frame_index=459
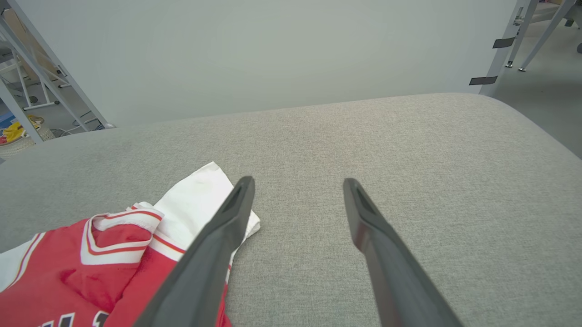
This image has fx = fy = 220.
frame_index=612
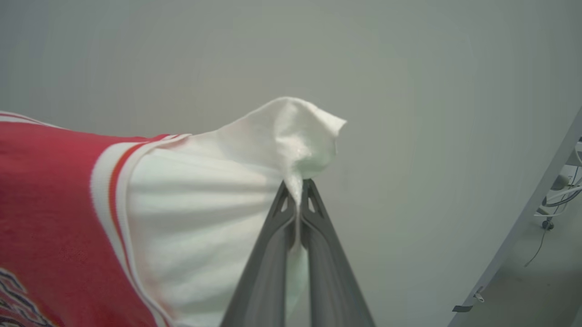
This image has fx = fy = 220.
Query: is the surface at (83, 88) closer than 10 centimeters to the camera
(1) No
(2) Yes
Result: (1)
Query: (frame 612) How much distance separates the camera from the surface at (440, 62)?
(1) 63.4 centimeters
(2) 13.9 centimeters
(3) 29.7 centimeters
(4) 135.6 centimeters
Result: (3)
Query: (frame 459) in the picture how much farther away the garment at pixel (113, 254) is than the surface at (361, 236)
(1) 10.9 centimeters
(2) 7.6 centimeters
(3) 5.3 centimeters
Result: (1)
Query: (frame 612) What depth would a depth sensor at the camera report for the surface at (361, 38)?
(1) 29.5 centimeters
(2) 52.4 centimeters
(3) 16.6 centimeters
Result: (1)
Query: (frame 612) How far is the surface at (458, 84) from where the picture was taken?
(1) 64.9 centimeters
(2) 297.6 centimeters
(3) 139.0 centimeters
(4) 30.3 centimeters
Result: (4)
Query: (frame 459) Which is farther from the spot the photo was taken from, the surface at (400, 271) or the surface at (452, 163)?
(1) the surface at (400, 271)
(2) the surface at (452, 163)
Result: (2)
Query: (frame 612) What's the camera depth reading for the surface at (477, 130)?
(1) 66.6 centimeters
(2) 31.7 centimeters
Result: (2)
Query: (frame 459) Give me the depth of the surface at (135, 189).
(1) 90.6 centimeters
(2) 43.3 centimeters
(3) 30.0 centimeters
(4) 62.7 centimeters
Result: (3)
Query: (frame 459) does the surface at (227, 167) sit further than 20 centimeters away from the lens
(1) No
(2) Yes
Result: (2)
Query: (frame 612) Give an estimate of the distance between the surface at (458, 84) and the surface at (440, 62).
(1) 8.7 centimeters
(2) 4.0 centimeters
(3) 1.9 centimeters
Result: (2)
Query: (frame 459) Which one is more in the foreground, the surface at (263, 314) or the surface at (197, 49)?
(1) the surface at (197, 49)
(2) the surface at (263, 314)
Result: (2)
